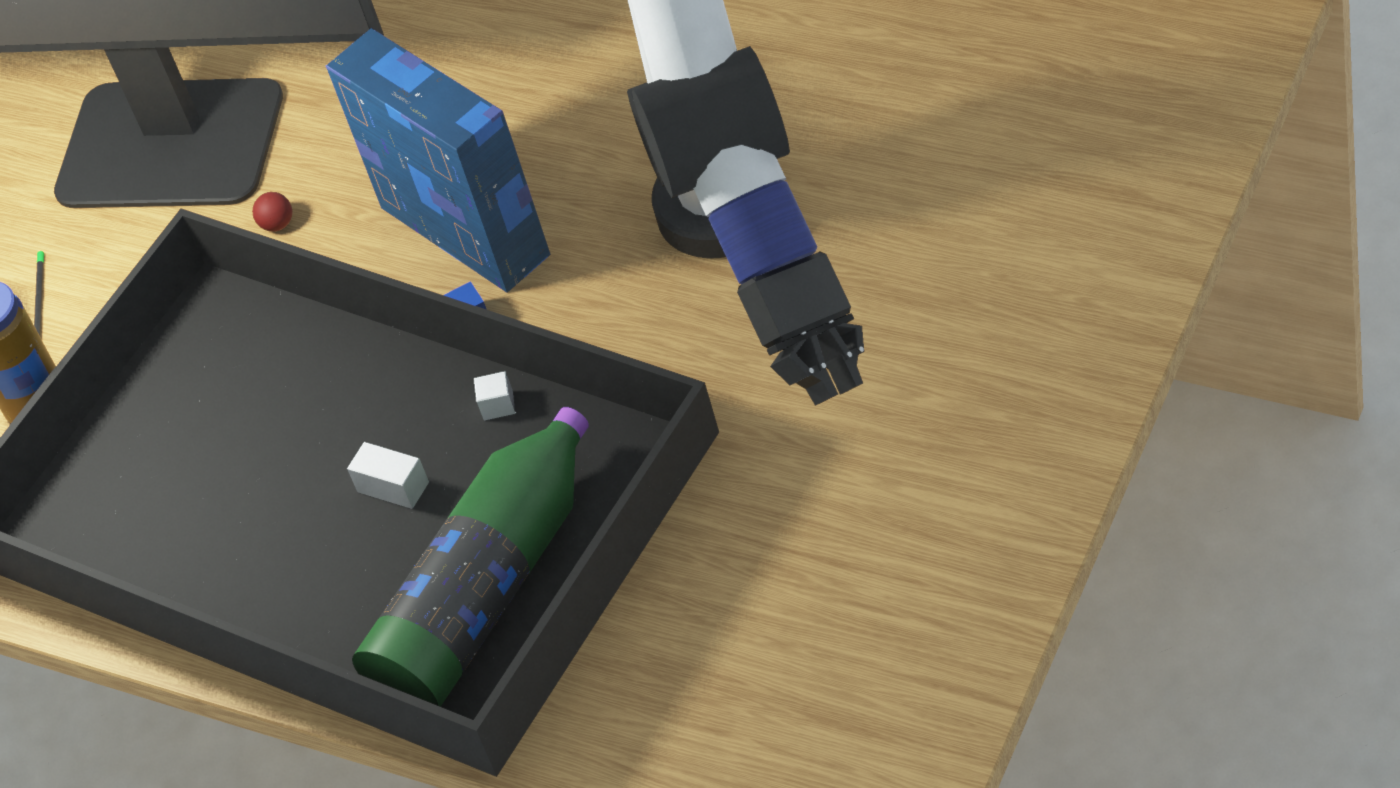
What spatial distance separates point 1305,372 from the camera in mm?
3678

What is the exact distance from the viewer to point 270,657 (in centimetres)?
283.3

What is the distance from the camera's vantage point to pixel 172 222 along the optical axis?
3.159 meters

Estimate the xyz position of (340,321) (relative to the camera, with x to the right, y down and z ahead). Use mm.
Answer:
(-349, -70, 3136)

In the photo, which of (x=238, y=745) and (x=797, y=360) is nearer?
(x=797, y=360)

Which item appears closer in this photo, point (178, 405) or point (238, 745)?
point (178, 405)

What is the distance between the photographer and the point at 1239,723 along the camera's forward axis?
349.0 cm

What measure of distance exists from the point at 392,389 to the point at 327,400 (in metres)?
0.064

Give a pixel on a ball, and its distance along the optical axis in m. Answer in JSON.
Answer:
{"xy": [272, 211], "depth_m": 3.201}

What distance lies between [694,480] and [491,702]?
32.3 cm

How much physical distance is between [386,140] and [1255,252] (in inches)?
40.35

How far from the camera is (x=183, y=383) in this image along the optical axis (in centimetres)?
312.3

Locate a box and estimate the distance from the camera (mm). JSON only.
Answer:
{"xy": [439, 159], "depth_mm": 3011}

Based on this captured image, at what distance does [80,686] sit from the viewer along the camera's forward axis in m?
3.805

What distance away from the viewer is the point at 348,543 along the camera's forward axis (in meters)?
2.964

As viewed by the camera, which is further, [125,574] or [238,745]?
[238,745]

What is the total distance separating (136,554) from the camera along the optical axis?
300.2cm

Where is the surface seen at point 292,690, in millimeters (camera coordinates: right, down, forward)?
(-362, 263, 2868)
